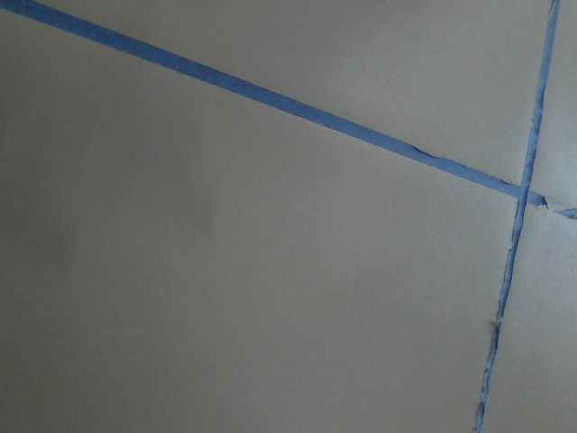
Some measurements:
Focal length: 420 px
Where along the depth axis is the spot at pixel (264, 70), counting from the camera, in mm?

274 mm from the camera.

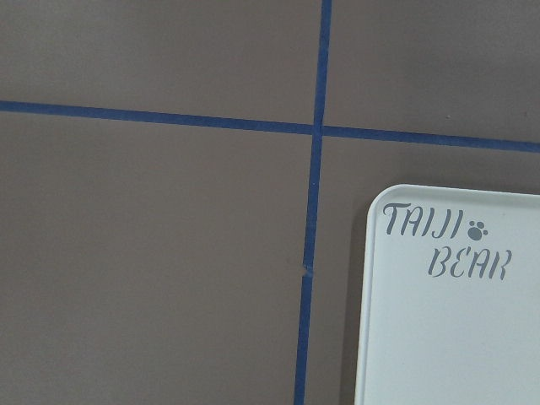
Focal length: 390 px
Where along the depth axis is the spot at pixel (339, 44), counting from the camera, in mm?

385 mm from the camera.

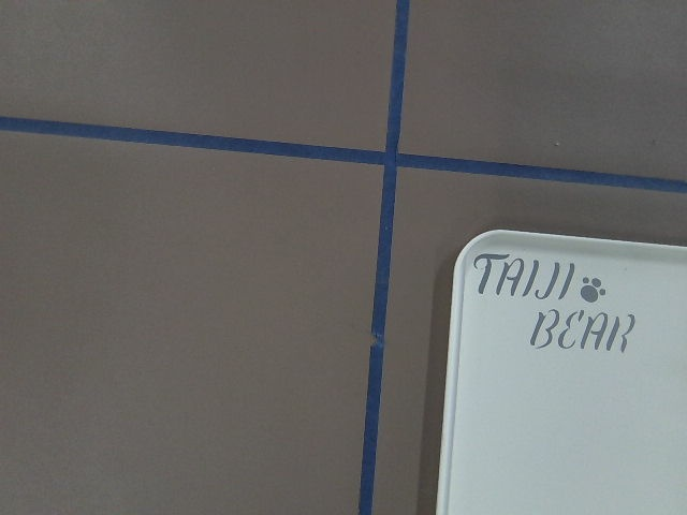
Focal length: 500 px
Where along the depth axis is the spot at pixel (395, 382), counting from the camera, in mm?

372 mm from the camera.

